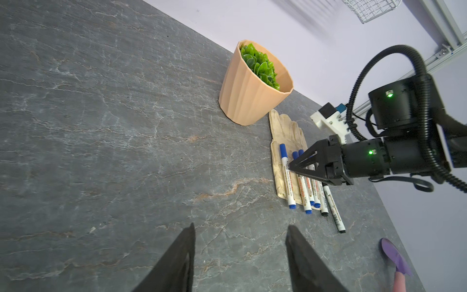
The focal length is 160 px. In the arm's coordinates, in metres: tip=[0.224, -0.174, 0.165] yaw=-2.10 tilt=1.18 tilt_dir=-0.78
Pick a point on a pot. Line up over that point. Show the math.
Pot: at (242, 101)
Where the gripper would land: (169, 259)
Gap right in the picture: about 0.065 m
Gap up in the picture: about 0.236 m
Picture right, in the arm's axes = (cos(yaw), sin(yaw)) = (cos(-2.10), sin(-2.10)) = (-0.505, -0.863)
Picture up, in the arm's axes = (-sin(yaw), cos(yaw)) = (0.863, -0.505)
Move = gap right * picture right + gap up * picture up = 0.065 * (-0.505, -0.863) + 0.236 * (0.863, -0.505) = (0.171, -0.175) m
Goal = tip + move = (0.224, -0.174) + (0.171, -0.175) = (0.395, -0.349) m
Distance to move = sqrt(0.171^2 + (-0.175)^2) = 0.245 m
Lined up already (within 0.02 m)? 0.245 >= 0.02, so no
